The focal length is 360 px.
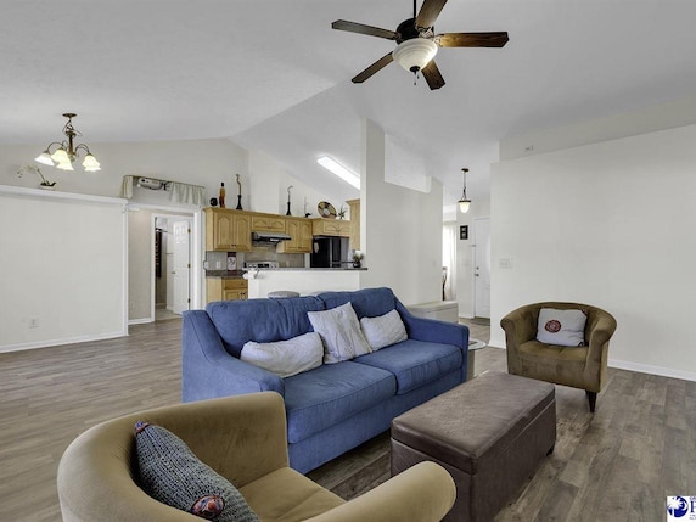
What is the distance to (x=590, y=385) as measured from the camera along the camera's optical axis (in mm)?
2671

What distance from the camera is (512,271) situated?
461 centimetres

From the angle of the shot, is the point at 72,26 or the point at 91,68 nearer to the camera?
the point at 72,26

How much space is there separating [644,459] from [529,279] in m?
2.62

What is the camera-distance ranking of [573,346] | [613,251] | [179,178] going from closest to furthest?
[573,346]
[613,251]
[179,178]

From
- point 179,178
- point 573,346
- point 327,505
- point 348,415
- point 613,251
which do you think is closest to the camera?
point 327,505

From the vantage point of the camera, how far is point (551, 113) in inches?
159

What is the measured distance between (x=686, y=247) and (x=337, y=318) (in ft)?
11.6

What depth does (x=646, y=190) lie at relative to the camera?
3.67 meters

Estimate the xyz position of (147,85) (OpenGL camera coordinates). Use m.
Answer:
(-1.77, 1.55, -3.20)

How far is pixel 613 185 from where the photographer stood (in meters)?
3.86

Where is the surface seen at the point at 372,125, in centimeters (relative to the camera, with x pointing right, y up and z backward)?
(34, 181, -479)

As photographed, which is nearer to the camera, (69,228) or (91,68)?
(91,68)

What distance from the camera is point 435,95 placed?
3942 mm

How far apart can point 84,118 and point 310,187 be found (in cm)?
470

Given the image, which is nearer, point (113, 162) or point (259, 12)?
point (259, 12)

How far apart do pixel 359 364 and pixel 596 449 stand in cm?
156

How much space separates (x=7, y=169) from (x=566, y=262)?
6.96 m

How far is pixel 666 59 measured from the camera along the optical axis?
3018 millimetres

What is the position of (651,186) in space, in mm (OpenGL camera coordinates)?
(3137, 767, -3642)

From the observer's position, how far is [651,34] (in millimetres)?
2769

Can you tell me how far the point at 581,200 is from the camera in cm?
407

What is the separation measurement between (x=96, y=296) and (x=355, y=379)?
483 cm
